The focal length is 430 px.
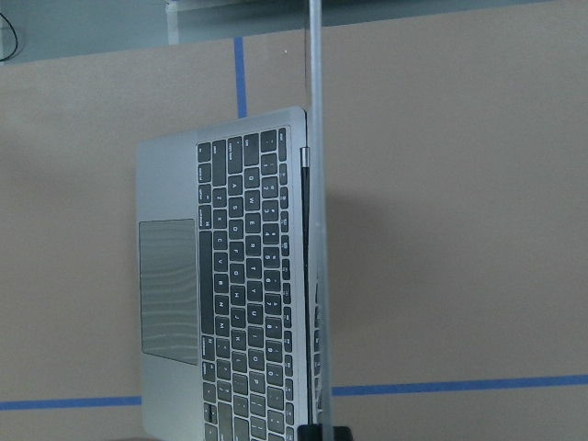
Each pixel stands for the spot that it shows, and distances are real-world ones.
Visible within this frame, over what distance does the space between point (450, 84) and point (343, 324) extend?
282 mm

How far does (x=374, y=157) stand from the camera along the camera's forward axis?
46.1 cm

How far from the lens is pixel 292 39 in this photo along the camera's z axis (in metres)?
0.471

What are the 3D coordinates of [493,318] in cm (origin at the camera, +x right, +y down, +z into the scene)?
(20.8, 10.0, 44.5)

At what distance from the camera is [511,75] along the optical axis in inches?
17.64

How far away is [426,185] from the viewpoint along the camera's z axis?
0.455m

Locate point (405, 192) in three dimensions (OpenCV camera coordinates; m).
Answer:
(0.120, -0.032, 0.457)

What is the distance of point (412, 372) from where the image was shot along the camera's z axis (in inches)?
17.80

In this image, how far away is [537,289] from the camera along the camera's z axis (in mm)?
441

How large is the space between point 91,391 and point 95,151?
0.894 ft

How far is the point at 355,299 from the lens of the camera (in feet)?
1.507

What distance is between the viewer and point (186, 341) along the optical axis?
428 millimetres

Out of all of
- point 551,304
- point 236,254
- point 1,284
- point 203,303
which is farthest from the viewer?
point 1,284

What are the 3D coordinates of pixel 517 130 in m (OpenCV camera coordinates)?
(0.234, -0.096, 0.446)

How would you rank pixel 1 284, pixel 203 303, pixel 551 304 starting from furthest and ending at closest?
pixel 1 284 > pixel 551 304 > pixel 203 303

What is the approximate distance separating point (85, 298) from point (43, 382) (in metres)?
0.111

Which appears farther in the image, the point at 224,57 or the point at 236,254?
the point at 224,57

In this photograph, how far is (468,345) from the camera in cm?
44.7

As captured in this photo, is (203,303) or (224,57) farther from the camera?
(224,57)

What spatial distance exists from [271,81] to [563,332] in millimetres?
406

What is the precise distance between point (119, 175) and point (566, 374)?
0.521 metres

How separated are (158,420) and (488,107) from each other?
486mm
